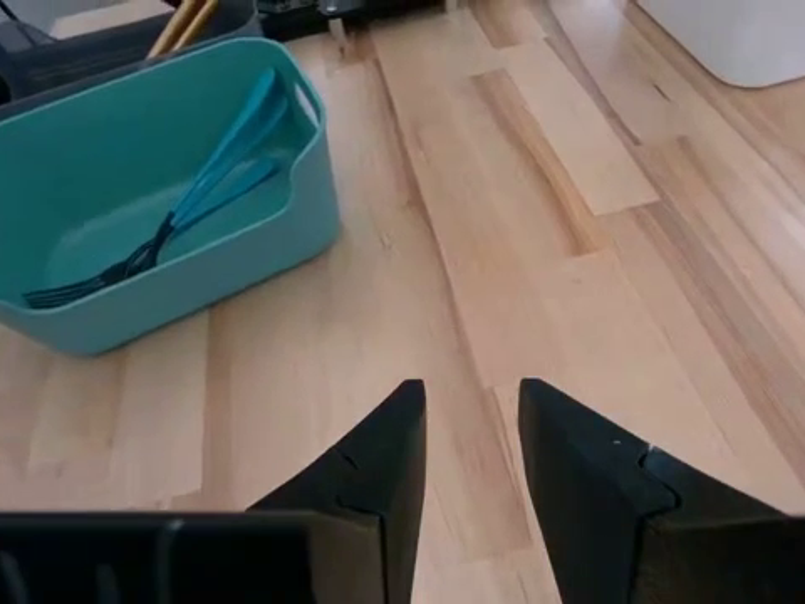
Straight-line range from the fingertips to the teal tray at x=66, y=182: 35.1 cm.
